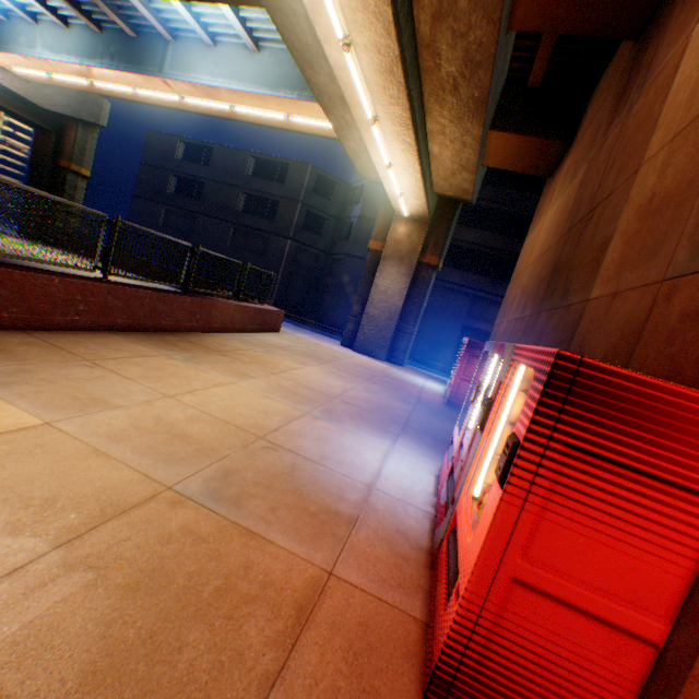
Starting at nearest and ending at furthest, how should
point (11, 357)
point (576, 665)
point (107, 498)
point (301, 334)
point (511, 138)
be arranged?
point (576, 665) → point (107, 498) → point (11, 357) → point (511, 138) → point (301, 334)

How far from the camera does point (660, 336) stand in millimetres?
2412

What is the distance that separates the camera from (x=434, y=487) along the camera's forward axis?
4555 millimetres

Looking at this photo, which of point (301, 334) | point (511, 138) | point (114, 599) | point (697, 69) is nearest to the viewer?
point (114, 599)

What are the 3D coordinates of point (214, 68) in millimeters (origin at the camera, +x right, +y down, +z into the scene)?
(-4643, -9681, 12031)

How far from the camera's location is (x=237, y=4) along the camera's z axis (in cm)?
798

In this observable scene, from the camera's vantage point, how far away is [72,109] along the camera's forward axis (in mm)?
19172

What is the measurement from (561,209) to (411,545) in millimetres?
7536

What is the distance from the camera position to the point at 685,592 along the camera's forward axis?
1.57 meters

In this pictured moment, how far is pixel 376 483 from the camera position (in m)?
4.19

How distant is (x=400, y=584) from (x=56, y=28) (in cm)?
2201

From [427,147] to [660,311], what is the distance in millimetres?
9204

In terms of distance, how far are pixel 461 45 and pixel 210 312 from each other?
8.06 metres

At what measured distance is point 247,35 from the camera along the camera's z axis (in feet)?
35.6

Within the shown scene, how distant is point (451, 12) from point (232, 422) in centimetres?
713

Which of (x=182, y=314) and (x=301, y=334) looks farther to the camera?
(x=301, y=334)

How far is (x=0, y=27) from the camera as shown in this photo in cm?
1476

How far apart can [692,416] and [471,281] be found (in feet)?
81.4

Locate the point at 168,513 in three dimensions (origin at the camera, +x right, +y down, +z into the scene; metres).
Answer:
(-1.39, 1.26, 2.68)

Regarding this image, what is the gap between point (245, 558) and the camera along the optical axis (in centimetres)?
249

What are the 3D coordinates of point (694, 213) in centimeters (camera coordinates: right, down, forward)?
(248, -98, 252)

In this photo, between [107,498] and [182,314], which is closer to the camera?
[107,498]
